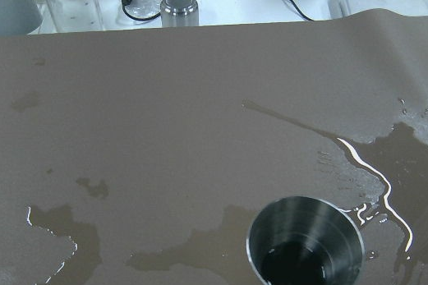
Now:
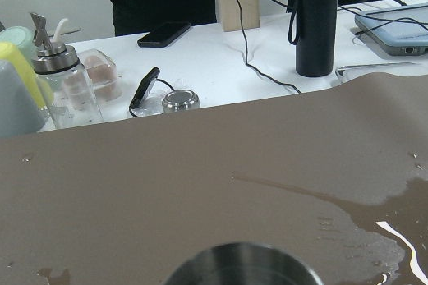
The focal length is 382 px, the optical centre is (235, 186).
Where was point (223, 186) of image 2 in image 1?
[236, 114]
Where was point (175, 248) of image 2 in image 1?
[197, 169]
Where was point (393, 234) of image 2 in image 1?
[377, 172]
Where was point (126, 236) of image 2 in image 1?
[152, 154]
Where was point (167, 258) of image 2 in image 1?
[191, 177]
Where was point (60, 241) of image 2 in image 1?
[91, 154]
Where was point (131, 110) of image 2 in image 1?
[124, 7]
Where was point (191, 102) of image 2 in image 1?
[191, 9]
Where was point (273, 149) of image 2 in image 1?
[280, 81]
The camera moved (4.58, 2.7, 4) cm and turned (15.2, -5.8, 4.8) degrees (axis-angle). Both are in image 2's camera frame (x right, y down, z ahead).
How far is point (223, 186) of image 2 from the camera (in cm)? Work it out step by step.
In image 1: (236, 114)
Lens distortion: small
Corrected for the turn = (236, 114) rotated by (-15.2, 5.8, -4.8) degrees = (273, 215)
Disparity in x = 273 - 223 = 50 px
Pixels from centre = 273 - 235 = 38 px
Depth = (focal length * move right - pixels from centre * move ahead) / disparity = (382 * 4.58 - 38 * 4) / 50 = (1749.56 - 152) / 50 = 1597.56 / 50 = 32.0 cm
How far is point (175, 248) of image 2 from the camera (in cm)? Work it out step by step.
In image 1: (197, 169)
Lens distortion: small
Corrected for the turn = (197, 169) rotated by (-15.2, 5.8, -4.8) degrees = (239, 273)
Disparity in x = 239 - 175 = 64 px
Pixels from centre = 239 - 235 = 4 px
Depth = (focal length * move right - pixels from centre * move ahead) / disparity = (382 * 4.58 - 4 * 4) / 64 = (1749.56 - 16) / 64 = 1733.56 / 64 = 27.1 cm
